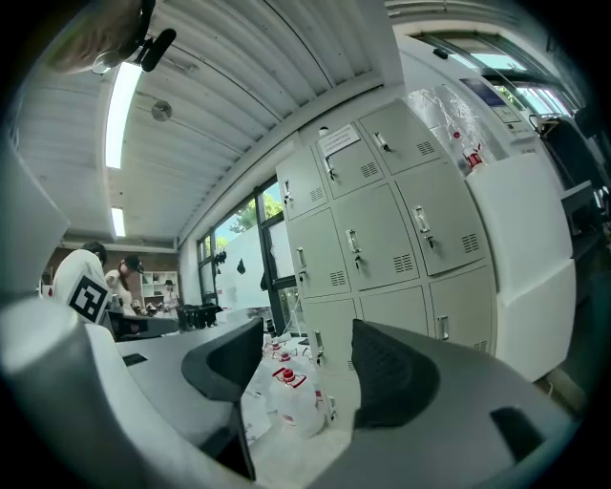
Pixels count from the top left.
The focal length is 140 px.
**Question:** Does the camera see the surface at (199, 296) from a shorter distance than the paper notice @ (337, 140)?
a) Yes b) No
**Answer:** b)

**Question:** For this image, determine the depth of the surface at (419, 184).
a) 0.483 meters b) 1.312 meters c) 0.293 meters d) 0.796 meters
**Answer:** a)

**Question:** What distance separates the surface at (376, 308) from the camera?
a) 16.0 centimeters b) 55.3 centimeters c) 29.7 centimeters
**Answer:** b)

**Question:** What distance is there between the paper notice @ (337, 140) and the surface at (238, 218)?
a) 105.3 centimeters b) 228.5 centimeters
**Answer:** b)

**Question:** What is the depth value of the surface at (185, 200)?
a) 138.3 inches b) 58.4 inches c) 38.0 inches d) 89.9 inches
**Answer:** d)

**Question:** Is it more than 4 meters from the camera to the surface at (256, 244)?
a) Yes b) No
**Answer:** b)

